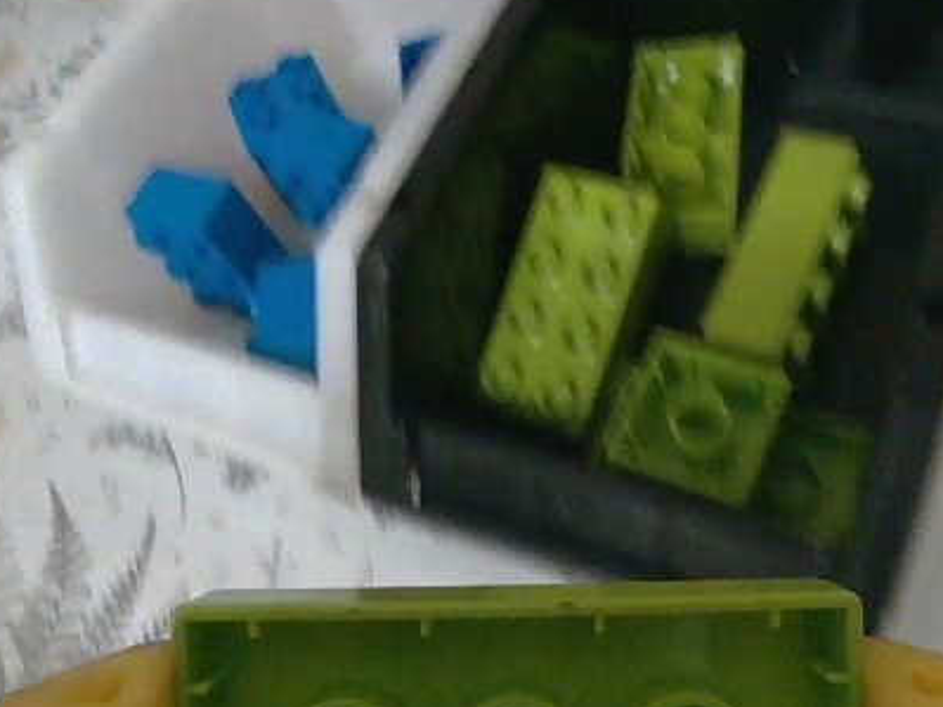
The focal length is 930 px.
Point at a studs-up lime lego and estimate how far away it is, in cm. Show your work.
Position in the image: (681, 131)
Edge pixels: (622, 141), (738, 146)
Span in the image = sqrt((738 - 622)**2 + (146 - 141)**2) = 116 px
True span ~ 3.3 cm
Depth = focal length * true span / span in the image = 930 * 3.3 / 116 = 26.5 cm
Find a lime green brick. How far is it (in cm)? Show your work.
Position in the image: (766, 306)
Edge pixels: (743, 225), (841, 266)
Span in the image = sqrt((841 - 743)**2 + (266 - 225)**2) = 106 px
True span ~ 2.6 cm
Depth = focal length * true span / span in the image = 930 * 2.6 / 106 = 22.8 cm
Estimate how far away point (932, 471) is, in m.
0.156
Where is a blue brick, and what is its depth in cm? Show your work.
Position in the image: (190, 218)
Edge pixels: (147, 180), (253, 277)
Span in the image = sqrt((253 - 147)**2 + (277 - 180)**2) = 144 px
True span ~ 4.4 cm
Depth = focal length * true span / span in the image = 930 * 4.4 / 144 = 28.4 cm
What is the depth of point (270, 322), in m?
0.257
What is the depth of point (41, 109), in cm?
40.2
